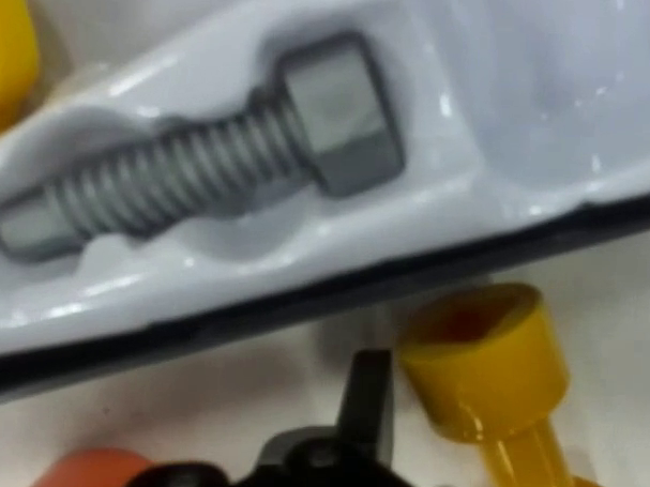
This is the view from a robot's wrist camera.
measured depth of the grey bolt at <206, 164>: 10.5 centimeters.
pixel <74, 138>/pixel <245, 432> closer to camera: Pixel <74, 138>.
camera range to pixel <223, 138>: 10.5 centimeters.
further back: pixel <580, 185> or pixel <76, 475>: Pixel <76, 475>.
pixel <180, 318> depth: 11.5 centimeters.
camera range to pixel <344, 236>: 10.3 centimeters.
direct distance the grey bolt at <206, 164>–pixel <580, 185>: 5.0 centimeters.
